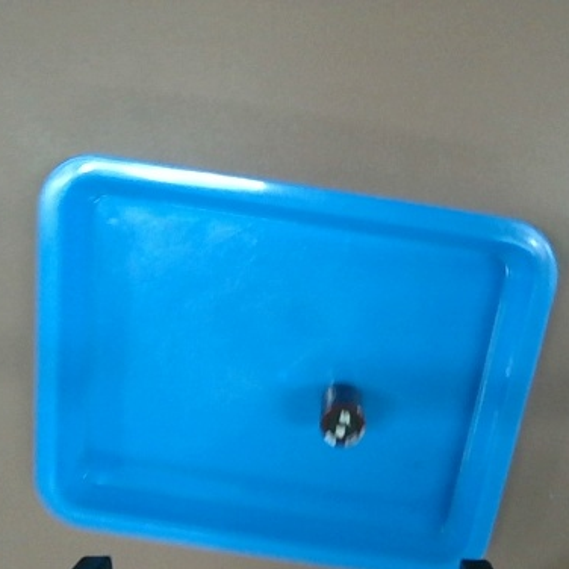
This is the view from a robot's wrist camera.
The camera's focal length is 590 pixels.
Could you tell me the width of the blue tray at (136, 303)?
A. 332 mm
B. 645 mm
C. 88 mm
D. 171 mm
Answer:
A. 332 mm
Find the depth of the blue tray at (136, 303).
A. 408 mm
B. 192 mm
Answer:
A. 408 mm
